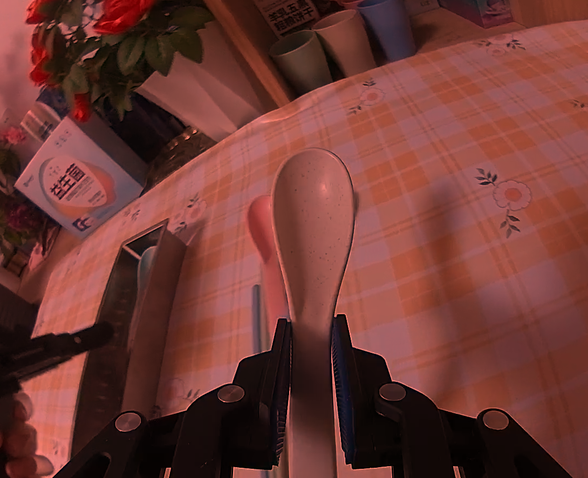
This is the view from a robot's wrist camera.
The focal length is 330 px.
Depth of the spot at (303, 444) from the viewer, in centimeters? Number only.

9.5

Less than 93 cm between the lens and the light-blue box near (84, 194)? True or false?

True

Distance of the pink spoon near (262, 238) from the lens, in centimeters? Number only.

29.5

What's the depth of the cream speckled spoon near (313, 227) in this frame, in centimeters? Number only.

14.1

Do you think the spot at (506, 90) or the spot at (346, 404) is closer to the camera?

spot at (346, 404)

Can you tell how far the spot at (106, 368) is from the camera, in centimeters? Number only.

30.6

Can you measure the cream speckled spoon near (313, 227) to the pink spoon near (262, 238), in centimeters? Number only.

15.9

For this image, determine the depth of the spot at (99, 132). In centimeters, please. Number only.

55.9

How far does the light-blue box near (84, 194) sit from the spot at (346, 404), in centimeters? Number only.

74.0

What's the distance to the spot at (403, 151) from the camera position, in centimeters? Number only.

29.0

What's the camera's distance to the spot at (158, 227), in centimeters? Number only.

35.8

